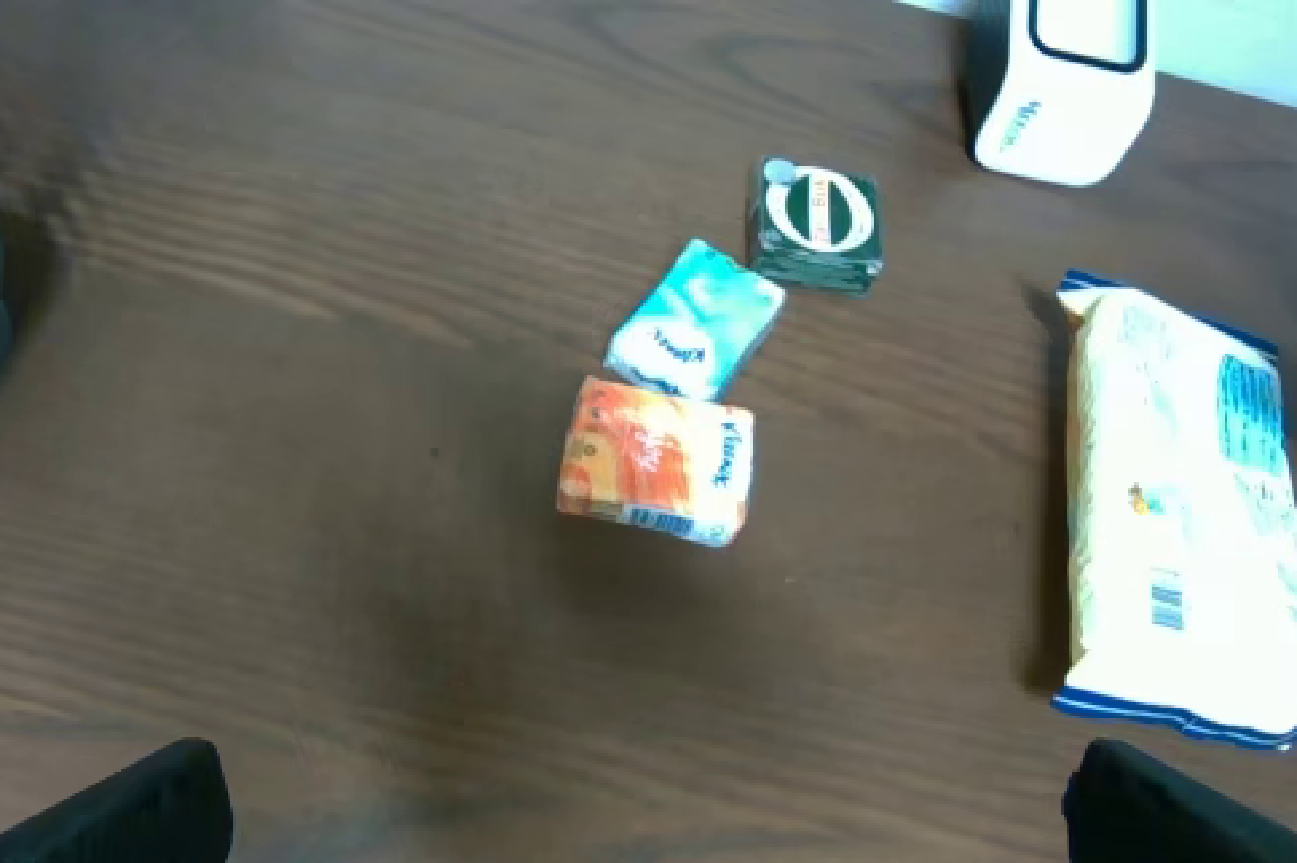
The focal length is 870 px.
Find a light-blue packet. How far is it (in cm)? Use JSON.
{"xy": [698, 325], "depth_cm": 37.8}
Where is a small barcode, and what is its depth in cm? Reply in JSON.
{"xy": [673, 523], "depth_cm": 34.6}
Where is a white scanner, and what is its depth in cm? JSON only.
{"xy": [1059, 52], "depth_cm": 46.6}
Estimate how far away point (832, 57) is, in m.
0.531
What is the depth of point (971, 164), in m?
0.509
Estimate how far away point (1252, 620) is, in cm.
35.6
